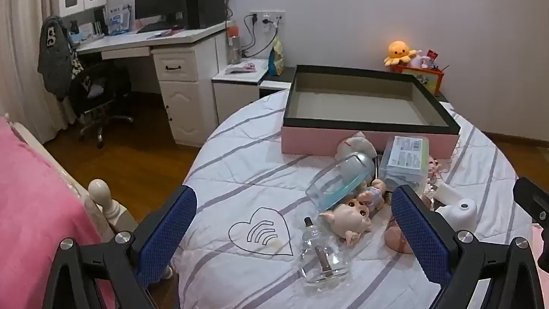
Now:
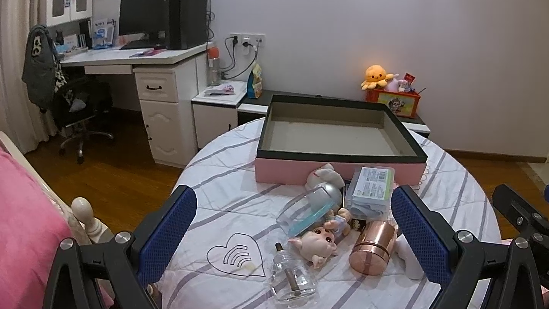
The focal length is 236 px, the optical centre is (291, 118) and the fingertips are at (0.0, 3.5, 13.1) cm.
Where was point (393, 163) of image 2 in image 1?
[426, 132]
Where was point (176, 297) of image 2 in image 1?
[194, 280]
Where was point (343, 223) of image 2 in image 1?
[378, 195]
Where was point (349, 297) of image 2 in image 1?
[383, 278]
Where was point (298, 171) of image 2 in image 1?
[327, 140]
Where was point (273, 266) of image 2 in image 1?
[302, 243]
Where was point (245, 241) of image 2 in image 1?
[271, 216]
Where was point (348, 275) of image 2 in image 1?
[383, 253]
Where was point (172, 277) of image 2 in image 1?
[190, 258]
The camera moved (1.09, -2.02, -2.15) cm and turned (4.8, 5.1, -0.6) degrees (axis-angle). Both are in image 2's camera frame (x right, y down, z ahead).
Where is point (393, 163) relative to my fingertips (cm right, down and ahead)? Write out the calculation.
In image 1: (426, 132)
Lens distortion: too large to triangulate
Depth ≈ 34.4 cm
Right of the camera ≈ 16.1 cm
Down from the camera ≈ 7.0 cm
From the fingertips = (right, down, depth) − fingertips = (16.1, 7.0, 34.4) − (0.0, 3.5, 13.1) = (16.1, 3.5, 21.3) cm
Between the fingers? no
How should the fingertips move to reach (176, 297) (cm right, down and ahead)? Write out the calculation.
In image 1: (194, 280)
Lens distortion: too large to triangulate
Depth ≈ 16.9 cm
Right of the camera ≈ -11.9 cm
Down from the camera ≈ 18.6 cm
From the fingertips = (right, down, depth) − fingertips = (-11.9, 18.6, 16.9) − (0.0, 3.5, 13.1) = (-11.9, 15.1, 3.8) cm
Between the fingers? no
